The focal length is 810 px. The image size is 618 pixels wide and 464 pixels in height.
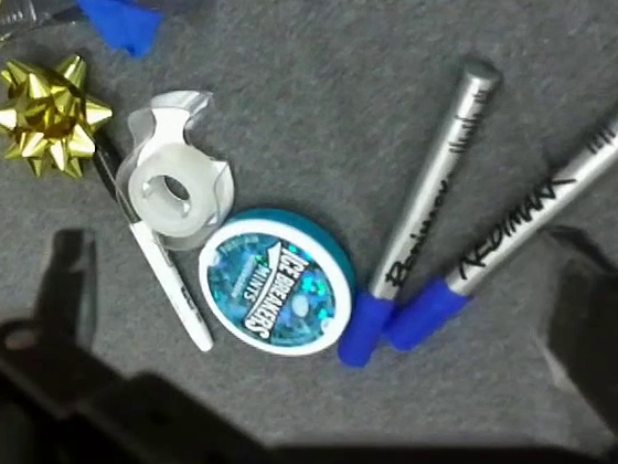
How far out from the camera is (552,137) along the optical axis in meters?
0.344

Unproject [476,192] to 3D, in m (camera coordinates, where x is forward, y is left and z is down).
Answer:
(0.366, -0.070, -0.017)

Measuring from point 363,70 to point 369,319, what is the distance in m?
0.118

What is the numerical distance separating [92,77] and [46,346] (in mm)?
315

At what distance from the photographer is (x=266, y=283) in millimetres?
407

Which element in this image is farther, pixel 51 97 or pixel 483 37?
pixel 51 97

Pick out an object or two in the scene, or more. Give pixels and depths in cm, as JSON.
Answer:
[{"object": "small translucent tape roll", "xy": [200, 197], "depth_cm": 39.6}, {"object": "gold bow", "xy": [53, 118], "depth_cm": 40.4}]

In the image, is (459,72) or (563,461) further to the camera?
(459,72)

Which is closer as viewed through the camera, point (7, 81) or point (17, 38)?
point (17, 38)

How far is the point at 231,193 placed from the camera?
0.409 meters

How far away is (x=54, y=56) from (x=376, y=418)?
0.255m

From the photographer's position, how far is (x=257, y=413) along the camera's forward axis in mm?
482

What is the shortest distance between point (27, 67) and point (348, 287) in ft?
0.648

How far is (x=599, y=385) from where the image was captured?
0.149 m

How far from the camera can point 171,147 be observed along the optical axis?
0.398m

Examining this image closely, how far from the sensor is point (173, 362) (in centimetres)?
48.6

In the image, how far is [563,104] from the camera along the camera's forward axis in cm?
33.6

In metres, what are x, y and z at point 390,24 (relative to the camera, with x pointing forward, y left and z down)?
(0.342, -0.033, -0.086)
